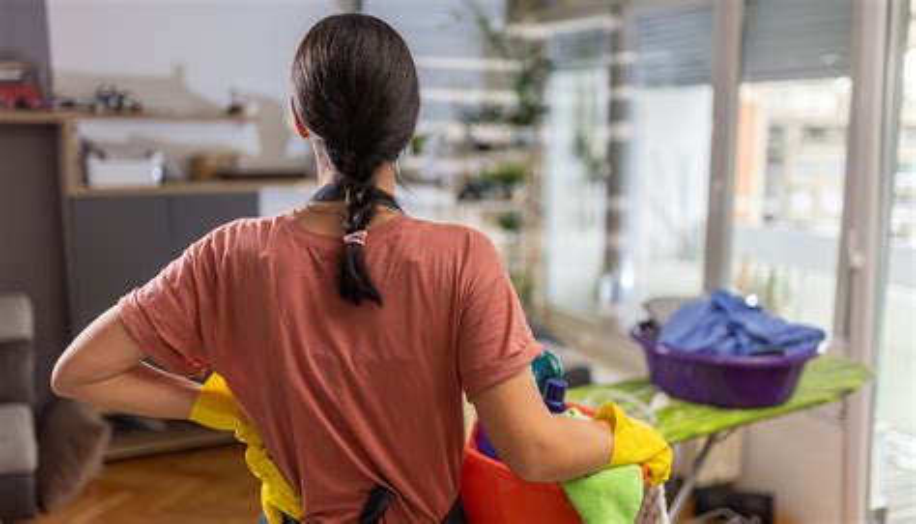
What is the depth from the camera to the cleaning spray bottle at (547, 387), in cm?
129.6
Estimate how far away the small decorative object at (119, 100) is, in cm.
347.9
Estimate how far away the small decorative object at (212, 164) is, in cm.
378.3
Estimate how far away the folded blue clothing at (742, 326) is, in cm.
189.8
